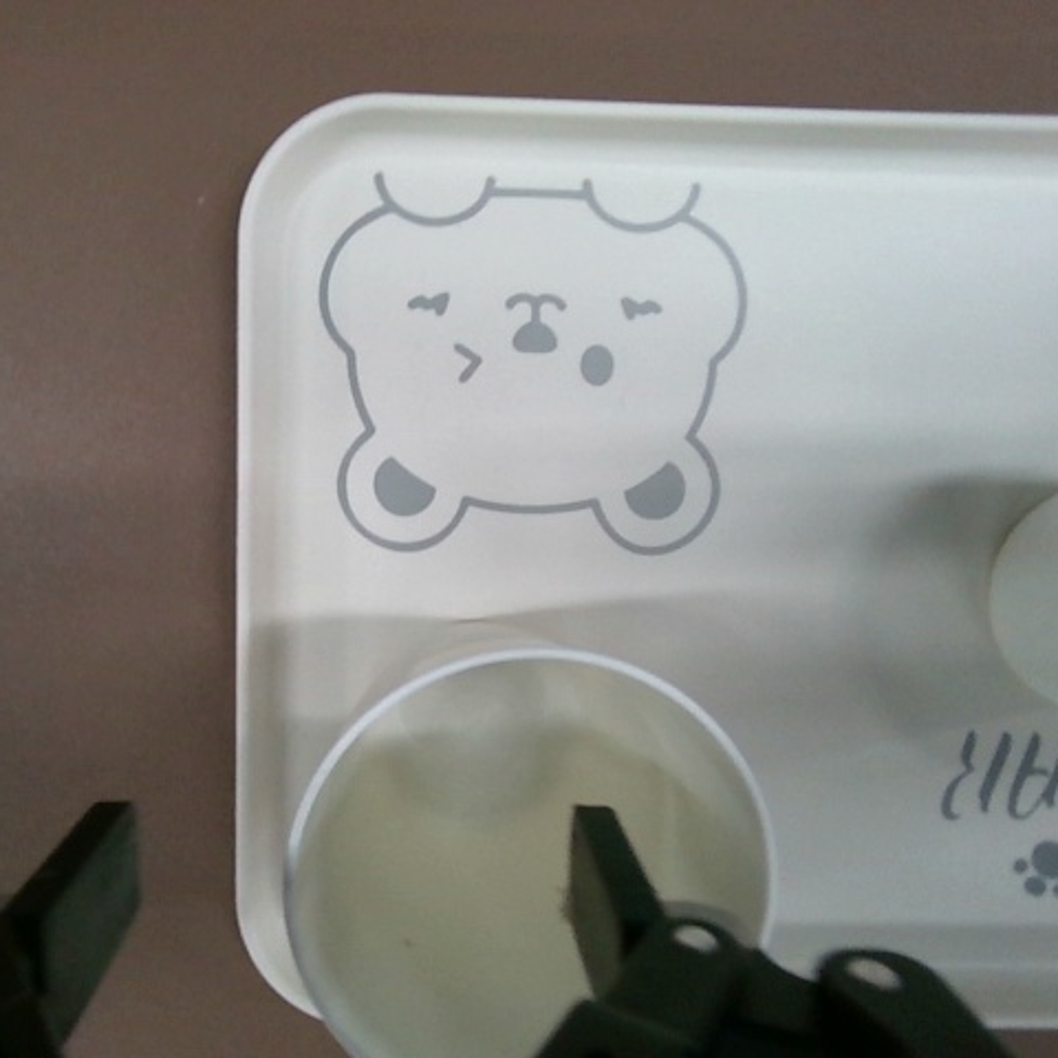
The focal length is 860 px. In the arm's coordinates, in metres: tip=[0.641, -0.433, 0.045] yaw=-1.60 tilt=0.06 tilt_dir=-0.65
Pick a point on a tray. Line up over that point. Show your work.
Tray: pixel (699, 395)
Going straight down, the gripper lands at: (352, 861)
Error right in the image: about 0.085 m
Error up in the image: about 0.094 m
Image right, in the arm's axes = (cos(yaw), sin(yaw)) = (cos(-1.60), sin(-1.60)) = (-0.029, -1.000)
Image up, in the arm's axes = (-sin(yaw), cos(yaw)) = (1.000, -0.029)
Move = error right * image right + error up * image up = 0.085 * (-0.029, -1.000) + 0.094 * (1.000, -0.029) = (0.092, -0.088) m
Target = tip + move = (0.641, -0.433) + (0.092, -0.088) = (0.733, -0.521) m
Length of the move = sqrt(0.092^2 + (-0.088)^2) = 0.127 m
Lined up before moving (within 0.02 m)? 0.127 >= 0.02, so no
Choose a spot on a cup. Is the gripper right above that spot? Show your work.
Cup: pixel (430, 935)
Going straight down, the gripper lands at: (352, 861)
Error right in the image: about 0.015 m
Error up in the image: about -0.017 m
Image right, in the arm's axes = (cos(yaw), sin(yaw)) = (cos(-1.60), sin(-1.60)) = (-0.029, -1.000)
Image up, in the arm's axes = (-sin(yaw), cos(yaw)) = (1.000, -0.029)
Move = error right * image right + error up * image up = 0.015 * (-0.029, -1.000) + (-0.017) * (1.000, -0.029) = (-0.017, -0.015) m
Target = tip + move = (0.641, -0.433) + (-0.017, -0.015) = (0.624, -0.448) m
Length of the move = sqrt((-0.017)^2 + (-0.015)^2) = 0.023 m
Lined up (within 0.02 m)? 0.023 >= 0.02, so no
